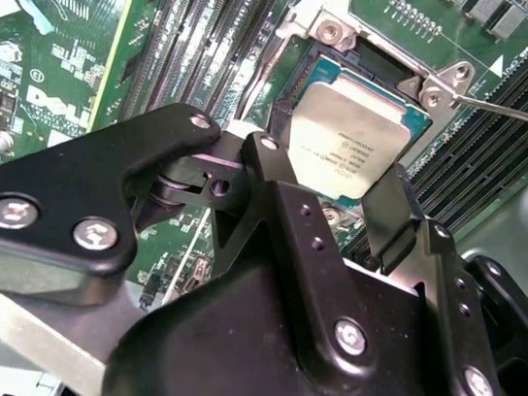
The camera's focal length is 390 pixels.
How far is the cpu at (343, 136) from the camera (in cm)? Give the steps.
True span ~ 4.4 cm
Edge pixels: (294, 109), (391, 162)
Span in pixels = sqrt((391 - 294)**2 + (162 - 109)**2) = 111 px
Distance from the camera = focal length * true span / span in pixels = 390 * 4.4 / 111 = 15.5 cm
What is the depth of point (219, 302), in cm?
6.3
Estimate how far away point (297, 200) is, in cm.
8.7
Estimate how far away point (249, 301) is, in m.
0.07
